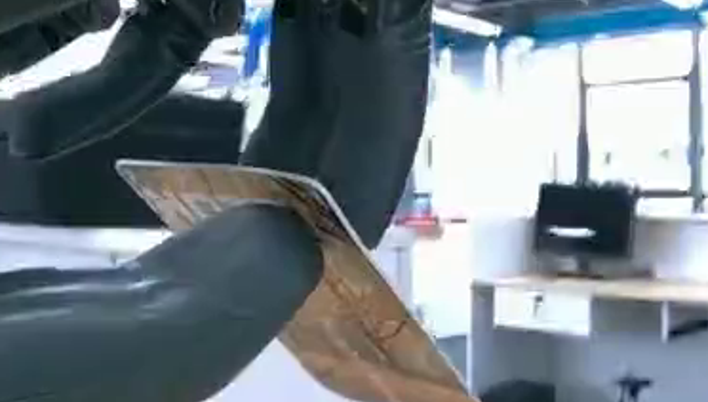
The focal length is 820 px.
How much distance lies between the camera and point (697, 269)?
7.798ft

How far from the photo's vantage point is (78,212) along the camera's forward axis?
64.0cm

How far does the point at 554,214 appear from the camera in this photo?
2.733m

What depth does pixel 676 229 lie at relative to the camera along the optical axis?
2.433 meters

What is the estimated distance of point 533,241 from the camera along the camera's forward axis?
109.82 inches
